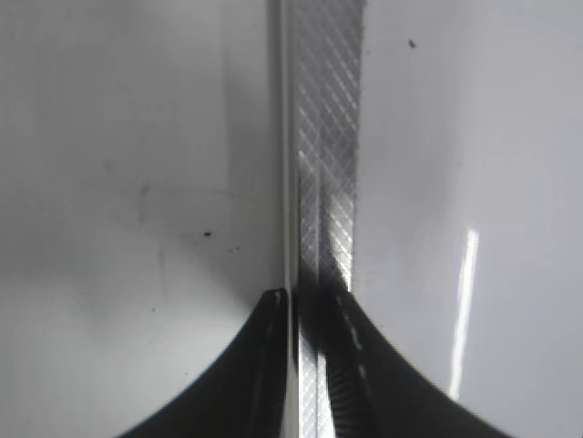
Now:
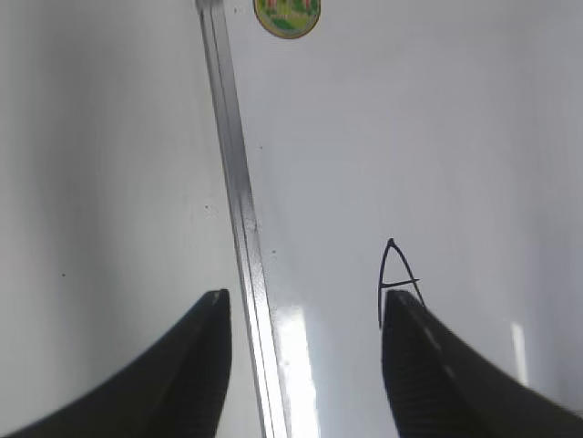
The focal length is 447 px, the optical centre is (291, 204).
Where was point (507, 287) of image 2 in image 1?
out of view
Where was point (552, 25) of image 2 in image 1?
out of view
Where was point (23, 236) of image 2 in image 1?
out of view
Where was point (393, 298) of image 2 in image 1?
on the gripper
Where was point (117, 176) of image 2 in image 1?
out of view
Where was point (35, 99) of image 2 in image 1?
out of view
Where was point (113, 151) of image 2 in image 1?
out of view
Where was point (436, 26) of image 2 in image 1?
out of view
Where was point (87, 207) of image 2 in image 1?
out of view
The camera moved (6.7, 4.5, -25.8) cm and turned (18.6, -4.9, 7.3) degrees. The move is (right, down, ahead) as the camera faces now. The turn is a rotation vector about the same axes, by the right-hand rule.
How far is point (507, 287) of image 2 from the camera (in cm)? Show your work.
Same point in image 1: out of view, so can't triangulate
Depth ≈ 41.2 cm
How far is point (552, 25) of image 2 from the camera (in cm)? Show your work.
Same point in image 1: out of view, so can't triangulate
Depth ≈ 42.7 cm
